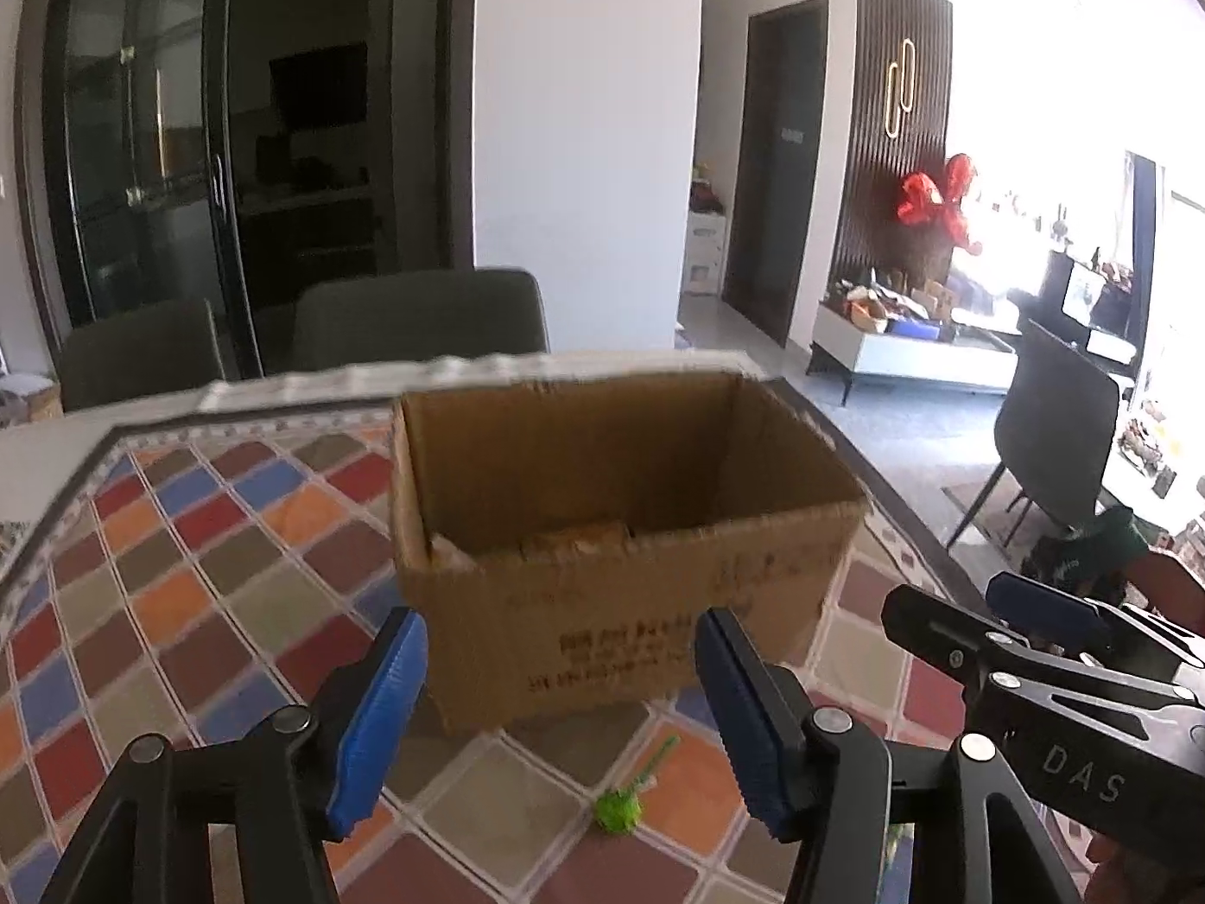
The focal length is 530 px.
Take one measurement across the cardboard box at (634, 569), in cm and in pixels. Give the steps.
True size ≈ 19.7 cm
Opposite edges: (614, 379), (648, 697)
Size in pixels = √((648 − 614)² + (697 − 379)²) = 320 px
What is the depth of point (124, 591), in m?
0.343
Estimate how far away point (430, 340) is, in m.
0.723
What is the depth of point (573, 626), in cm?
23.4
